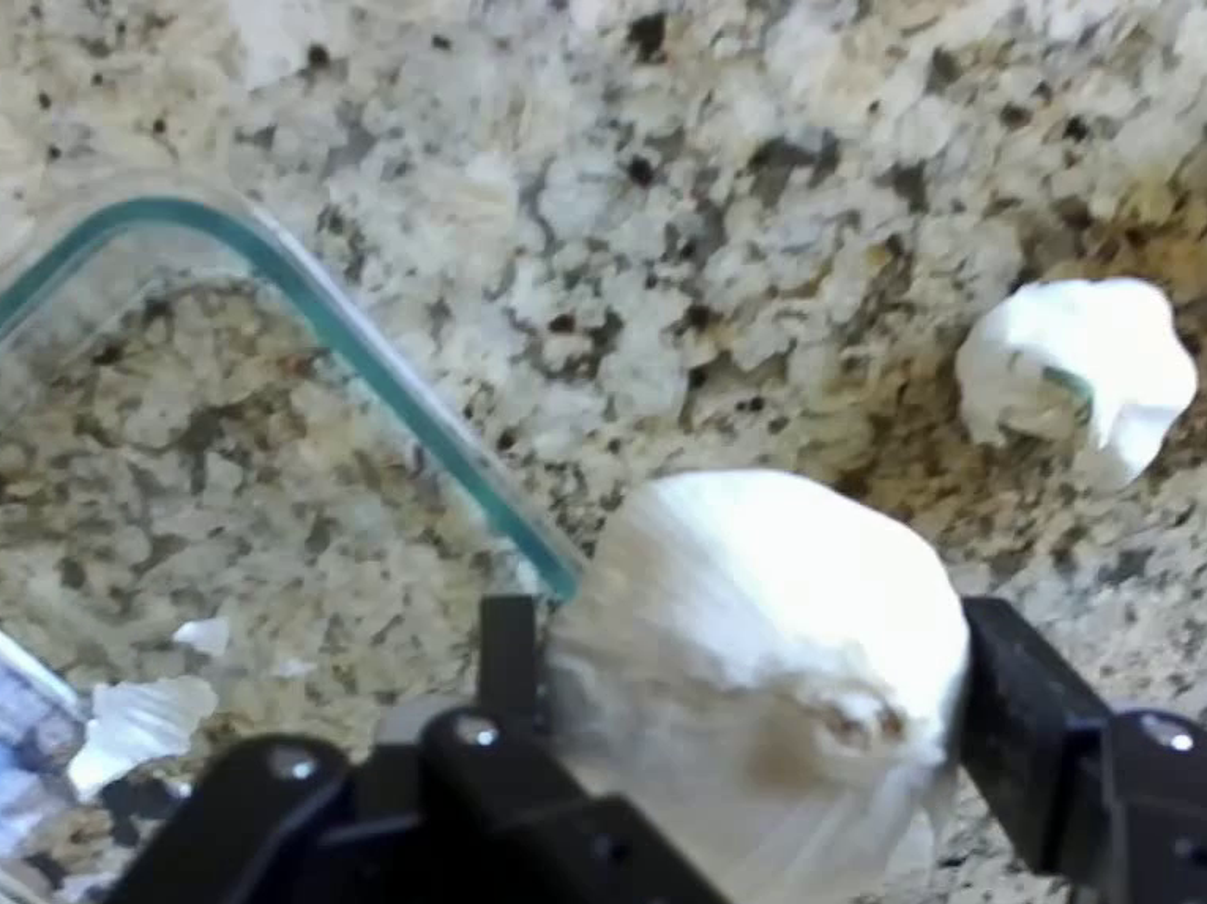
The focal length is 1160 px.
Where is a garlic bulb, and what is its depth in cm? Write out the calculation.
Pixel: (759, 633)
Edge pixels: (575, 597), (954, 778)
Apparent span = √((954 − 575)² + (778 − 597)²) = 420 px
Actual span ≈ 5.1 cm
Depth = focal length × actual span ÷ apparent span = 1160 × 5.1 ÷ 420 = 14.1 cm
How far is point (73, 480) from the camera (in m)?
0.294
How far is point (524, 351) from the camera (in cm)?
28.5
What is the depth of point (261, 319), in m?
0.279
